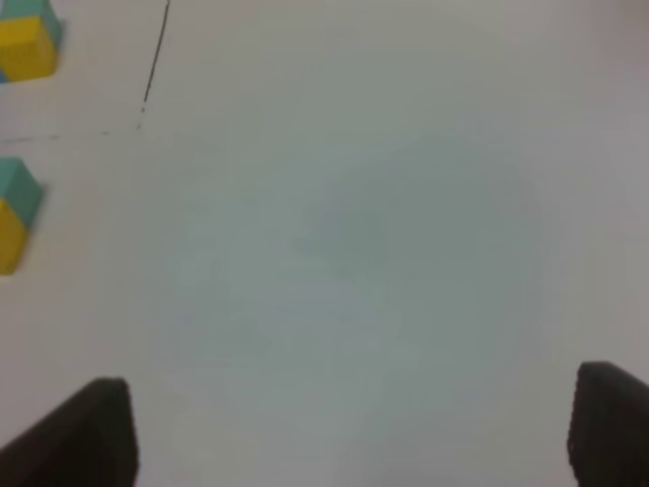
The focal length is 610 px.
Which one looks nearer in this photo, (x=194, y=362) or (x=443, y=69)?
(x=194, y=362)

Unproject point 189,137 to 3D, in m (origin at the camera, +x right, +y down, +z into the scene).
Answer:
(-0.110, -0.091, 0.508)

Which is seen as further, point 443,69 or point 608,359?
point 443,69

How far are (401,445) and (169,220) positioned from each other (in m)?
0.23

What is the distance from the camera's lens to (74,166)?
1.633ft

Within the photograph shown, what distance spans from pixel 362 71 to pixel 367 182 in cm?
13.2

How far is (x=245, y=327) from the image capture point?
39.6cm

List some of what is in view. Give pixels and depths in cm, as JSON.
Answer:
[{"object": "unframed teal-green cube", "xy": [18, 187], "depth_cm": 45.6}]

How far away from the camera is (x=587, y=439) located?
0.11m

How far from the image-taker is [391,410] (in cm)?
35.6

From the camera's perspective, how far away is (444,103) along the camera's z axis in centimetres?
50.9

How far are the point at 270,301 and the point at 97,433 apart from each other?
0.30 metres

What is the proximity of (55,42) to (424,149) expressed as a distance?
1.216 ft

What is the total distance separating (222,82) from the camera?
1.799ft

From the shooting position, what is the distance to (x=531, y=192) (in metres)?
0.45

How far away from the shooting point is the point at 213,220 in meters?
0.45

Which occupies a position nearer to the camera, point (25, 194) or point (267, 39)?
point (25, 194)

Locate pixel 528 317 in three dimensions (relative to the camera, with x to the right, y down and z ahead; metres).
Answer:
(0.129, 0.044, 0.385)
